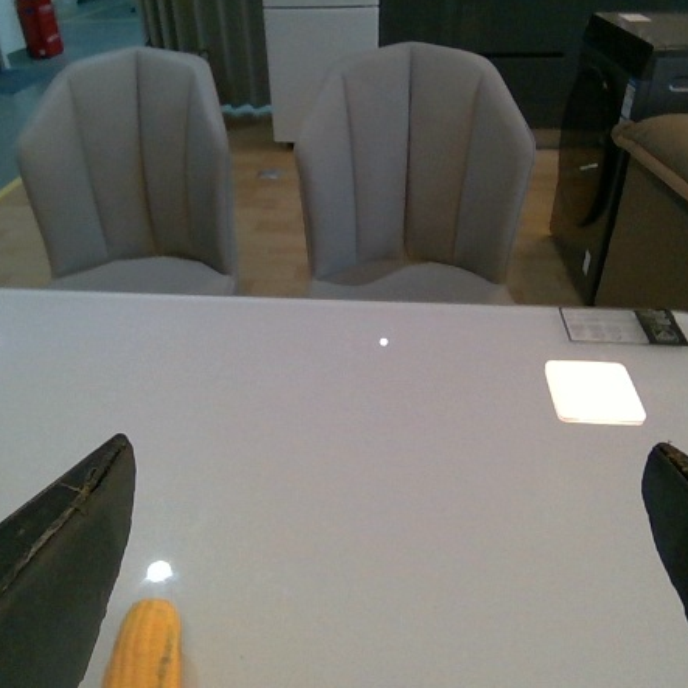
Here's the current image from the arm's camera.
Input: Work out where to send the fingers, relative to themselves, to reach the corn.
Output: About 12.5 cm left, 29.1 cm down and 15.0 cm forward.
